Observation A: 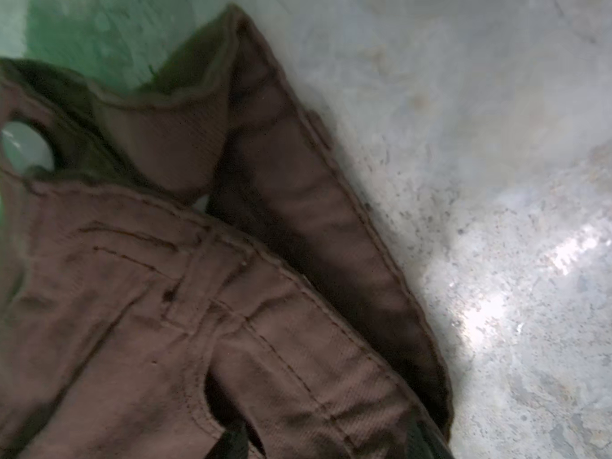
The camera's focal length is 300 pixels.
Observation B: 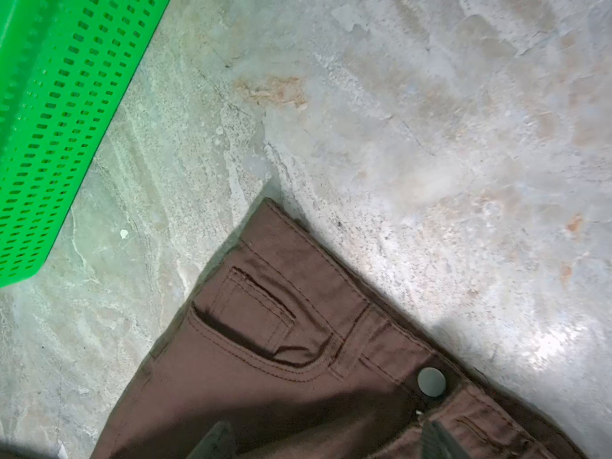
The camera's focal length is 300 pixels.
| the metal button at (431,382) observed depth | 19 centimetres |
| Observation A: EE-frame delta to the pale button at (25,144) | 9 centimetres to the left, 8 centimetres up and 4 centimetres forward |
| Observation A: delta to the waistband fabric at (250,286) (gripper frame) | 3 centimetres to the left, 3 centimetres up and 3 centimetres forward |
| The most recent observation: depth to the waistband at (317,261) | 21 centimetres |
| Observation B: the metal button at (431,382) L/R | Right |
